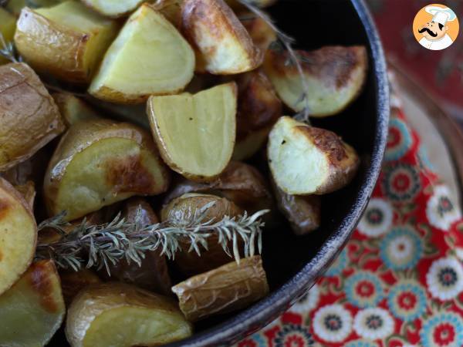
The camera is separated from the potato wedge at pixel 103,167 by 37.5 centimetres.
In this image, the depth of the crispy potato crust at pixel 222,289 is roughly 36.1 centimetres.
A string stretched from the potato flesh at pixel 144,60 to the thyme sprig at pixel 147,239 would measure 7.3 centimetres.
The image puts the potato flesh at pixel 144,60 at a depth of 38.5 centimetres.
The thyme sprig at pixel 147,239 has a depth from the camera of 36.5 centimetres.
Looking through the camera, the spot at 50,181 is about 37.2 centimetres away.
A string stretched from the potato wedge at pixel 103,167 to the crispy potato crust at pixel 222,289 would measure 6.7 centimetres.
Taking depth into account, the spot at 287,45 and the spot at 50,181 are 11.9 centimetres apart.
